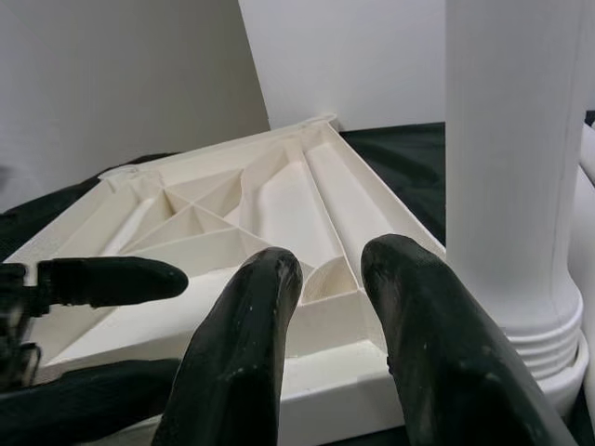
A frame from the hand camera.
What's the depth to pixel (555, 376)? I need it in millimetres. 125
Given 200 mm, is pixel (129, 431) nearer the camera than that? yes
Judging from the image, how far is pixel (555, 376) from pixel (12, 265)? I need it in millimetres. 228
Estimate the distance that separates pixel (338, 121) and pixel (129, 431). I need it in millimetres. 484
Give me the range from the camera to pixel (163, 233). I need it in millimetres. 336
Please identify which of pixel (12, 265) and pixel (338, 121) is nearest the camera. pixel (12, 265)
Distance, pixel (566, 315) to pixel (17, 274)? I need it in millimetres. 223
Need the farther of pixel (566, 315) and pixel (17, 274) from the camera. pixel (17, 274)
